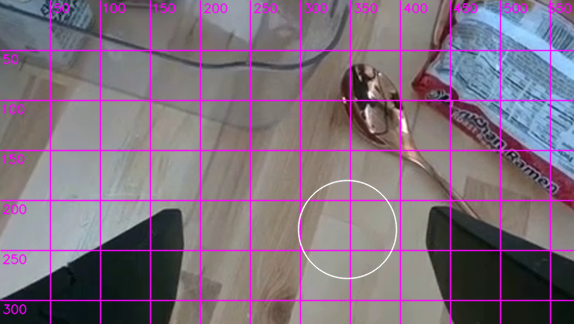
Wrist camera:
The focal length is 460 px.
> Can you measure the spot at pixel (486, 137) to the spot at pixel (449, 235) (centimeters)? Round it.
23
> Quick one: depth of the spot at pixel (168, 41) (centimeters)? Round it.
31
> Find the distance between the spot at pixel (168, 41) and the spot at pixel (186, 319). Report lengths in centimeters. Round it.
18
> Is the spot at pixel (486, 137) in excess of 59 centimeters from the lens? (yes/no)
No.
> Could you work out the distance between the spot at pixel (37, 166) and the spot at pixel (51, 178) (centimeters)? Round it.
1
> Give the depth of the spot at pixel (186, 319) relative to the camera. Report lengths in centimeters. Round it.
26
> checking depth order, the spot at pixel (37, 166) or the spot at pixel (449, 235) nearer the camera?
spot at pixel (449, 235)
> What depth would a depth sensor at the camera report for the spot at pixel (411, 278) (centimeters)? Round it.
28
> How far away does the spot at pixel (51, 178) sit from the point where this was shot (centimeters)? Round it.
27
